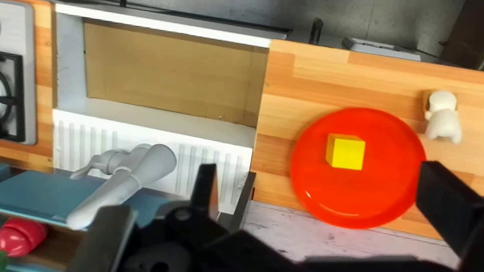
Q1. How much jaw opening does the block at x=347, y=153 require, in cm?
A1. about 5.1 centimetres

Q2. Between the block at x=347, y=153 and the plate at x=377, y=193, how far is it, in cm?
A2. about 9.0 centimetres

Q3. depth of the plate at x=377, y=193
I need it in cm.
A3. about 54.3 centimetres

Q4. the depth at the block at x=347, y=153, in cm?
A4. about 50.4 centimetres

